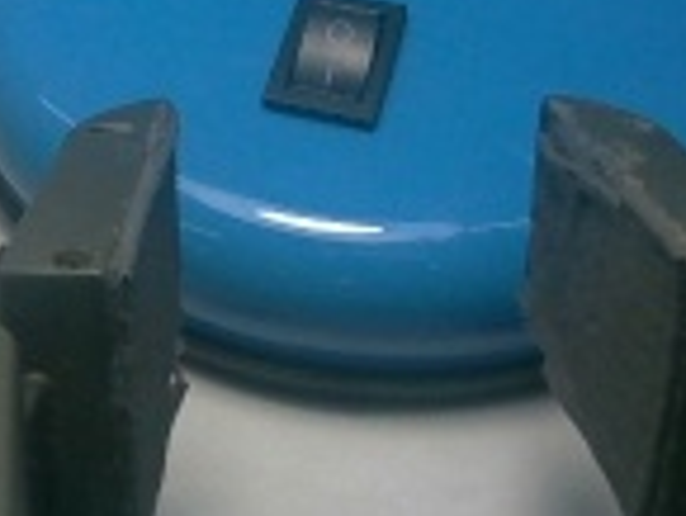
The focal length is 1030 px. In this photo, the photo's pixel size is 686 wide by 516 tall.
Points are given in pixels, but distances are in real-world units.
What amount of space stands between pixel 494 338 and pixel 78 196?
6.7 cm

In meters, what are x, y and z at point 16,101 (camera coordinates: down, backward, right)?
(-0.021, -0.137, -0.045)

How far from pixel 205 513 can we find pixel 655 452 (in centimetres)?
6.8

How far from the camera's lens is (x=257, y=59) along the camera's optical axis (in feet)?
0.45

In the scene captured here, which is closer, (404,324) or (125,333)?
(125,333)

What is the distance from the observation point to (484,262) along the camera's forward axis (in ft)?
0.42

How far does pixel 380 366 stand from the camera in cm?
13.6

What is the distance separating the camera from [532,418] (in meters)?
0.14

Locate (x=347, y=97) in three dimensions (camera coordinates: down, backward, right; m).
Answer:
(-0.021, -0.134, 0.000)

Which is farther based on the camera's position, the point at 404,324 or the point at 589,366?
the point at 404,324

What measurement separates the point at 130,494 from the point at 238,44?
0.252 feet

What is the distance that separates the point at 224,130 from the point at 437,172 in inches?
1.11

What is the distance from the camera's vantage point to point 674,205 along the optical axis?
83mm

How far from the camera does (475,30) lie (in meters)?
0.14

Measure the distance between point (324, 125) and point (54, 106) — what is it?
0.04 meters

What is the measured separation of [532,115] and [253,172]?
3.8cm

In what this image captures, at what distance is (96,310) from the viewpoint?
7.4cm

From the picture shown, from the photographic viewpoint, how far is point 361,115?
13.3 cm

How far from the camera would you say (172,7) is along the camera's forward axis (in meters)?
0.14

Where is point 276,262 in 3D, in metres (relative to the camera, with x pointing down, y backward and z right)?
(0.000, -0.129, -0.008)
